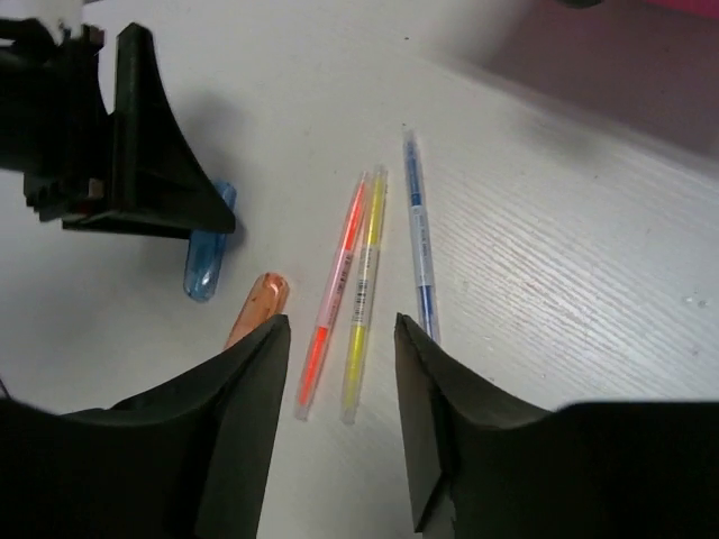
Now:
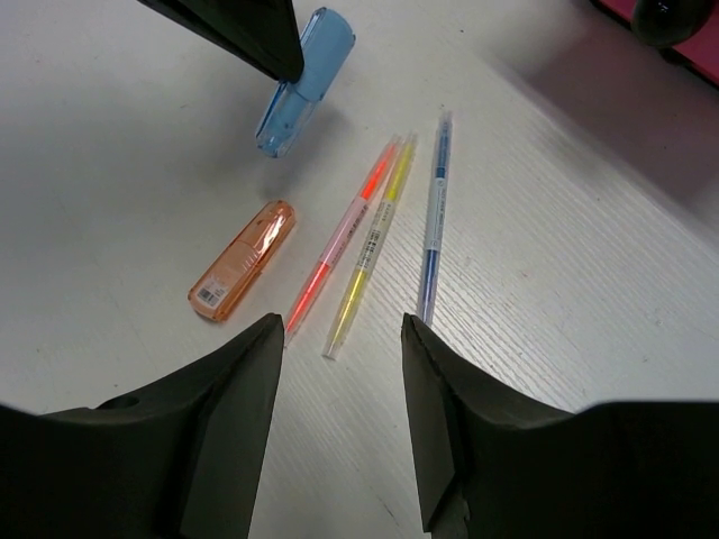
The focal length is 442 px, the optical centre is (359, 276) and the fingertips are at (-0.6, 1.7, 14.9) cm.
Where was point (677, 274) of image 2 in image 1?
[715, 239]
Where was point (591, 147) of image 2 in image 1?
[575, 120]
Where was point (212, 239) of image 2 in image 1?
[211, 337]
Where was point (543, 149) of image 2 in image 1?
[521, 139]
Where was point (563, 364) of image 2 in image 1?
[597, 378]
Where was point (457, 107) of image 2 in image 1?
[420, 121]
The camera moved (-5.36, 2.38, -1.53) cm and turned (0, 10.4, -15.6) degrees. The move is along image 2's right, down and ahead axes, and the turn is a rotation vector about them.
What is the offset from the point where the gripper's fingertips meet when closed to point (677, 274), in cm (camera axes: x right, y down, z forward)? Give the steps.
Same point in image 1: (715, 239)
Lens distortion: small
Corrected for the turn = (715, 239) rotated by (0, -10.4, 15.6) degrees = (596, 319)
Disparity in x = 596 - 677 = -81 px
Pixels from centre = 596 - 359 = 237 px
Depth = (focal length × move right - pixels from centre × move ahead) / disparity = (442 × (-5.36) - 237 × (-1.53)) / (-81) = (-2369.12 - (-362.61)) / (-81) = -2006.51 / (-81) = 24.8 cm
Right of the camera ≈ 18.1 cm
Down from the camera ≈ -0.1 cm
Offset = (right, down, depth) - fingertips = (18.1, -0.1, 24.8) - (-0.6, 1.7, 14.9) = (18.7, -1.8, 9.9) cm
If I closed now, would that point be between the fingertips? no
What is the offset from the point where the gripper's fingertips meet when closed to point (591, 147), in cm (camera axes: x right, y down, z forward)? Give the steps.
Same point in image 1: (575, 120)
Lens distortion: small
Corrected for the turn = (575, 120) rotated by (0, -10.4, 15.6) degrees = (514, 180)
Disparity in x = 514 - 591 = -77 px
Pixels from centre = 514 - 359 = 155 px
Depth = (focal length × move right - pixels from centre × move ahead) / disparity = (442 × (-5.36) - 155 × (-1.53)) / (-77) = (-2369.12 - (-237.15)) / (-77) = -2131.97 / (-77) = 27.7 cm
Right of the camera ≈ 14.7 cm
Down from the camera ≈ -8.2 cm
Offset = (right, down, depth) - fingertips = (14.7, -8.2, 27.7) - (-0.6, 1.7, 14.9) = (15.3, -9.9, 12.8) cm
If I closed now, would that point be between the fingertips? no
